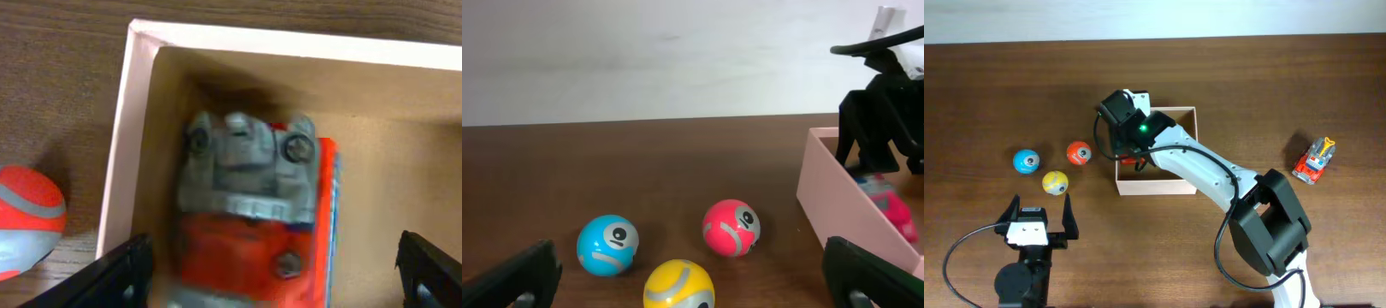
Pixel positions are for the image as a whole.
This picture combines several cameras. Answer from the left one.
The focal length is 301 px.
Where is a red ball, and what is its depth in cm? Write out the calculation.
Pixel: (13, 220)
Edge pixels: (21, 167), (21, 273)
Size in pixels = 273 - 167 = 106 px
Actual size ≈ 5.4 cm
Distance from the camera = focal length · actual size / size in pixels = 301 · 5.4 / 106 = 15.3 cm
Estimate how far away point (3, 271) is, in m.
0.145
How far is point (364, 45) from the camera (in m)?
0.090
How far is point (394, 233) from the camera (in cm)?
18.1
